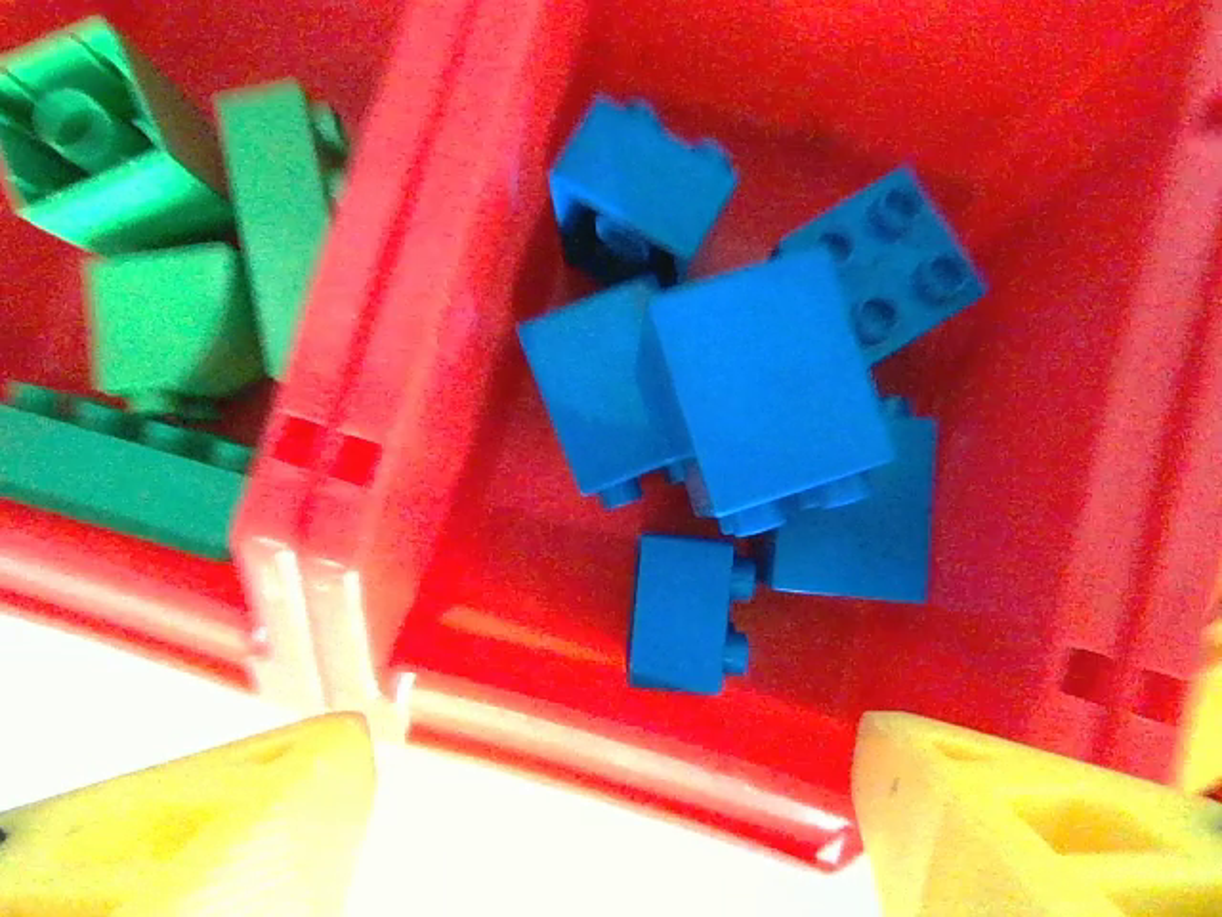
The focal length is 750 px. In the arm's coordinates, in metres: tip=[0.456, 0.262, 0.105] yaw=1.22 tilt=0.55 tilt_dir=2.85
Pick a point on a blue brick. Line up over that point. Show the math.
Blue brick: pixel (684, 644)
Where the gripper would land: (624, 672)
Error right in the image ≈ 0.012 m
Error up in the image ≈ 0.005 m
Image right, in the arm's axes = (cos(yaw), sin(yaw)) = (cos(1.22), sin(1.22)) = (0.344, 0.939)
Image up, in the arm's axes = (-sin(yaw), cos(yaw)) = (-0.939, 0.344)
Move = error right * image right + error up * image up = 0.012 * (0.344, 0.939) + 0.005 * (-0.939, 0.344) = (-0.001, 0.013) m
Goal = tip + move = (0.456, 0.262) + (-0.001, 0.013) = (0.455, 0.275) m
Length of the move = sqrt((-0.001)^2 + 0.013^2) = 0.013 m
Lined up before moving (within 0.02 m)? 0.013 < 0.02, so yes
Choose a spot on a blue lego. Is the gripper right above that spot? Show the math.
Blue lego: pixel (638, 195)
Where the gripper would land: (624, 672)
Error right in the image ≈ 0.004 m
Error up in the image ≈ 0.093 m
Image right, in the arm's axes = (cos(yaw), sin(yaw)) = (cos(1.22), sin(1.22)) = (0.344, 0.939)
Image up, in the arm's axes = (-sin(yaw), cos(yaw)) = (-0.939, 0.344)
Move = error right * image right + error up * image up = 0.004 * (0.344, 0.939) + 0.093 * (-0.939, 0.344) = (-0.086, 0.036) m
Goal = tip + move = (0.456, 0.262) + (-0.086, 0.036) = (0.370, 0.298) m
Length of the move = sqrt((-0.086)^2 + 0.036^2) = 0.093 m
Lined up (within 0.02 m)? 0.093 >= 0.02, so no
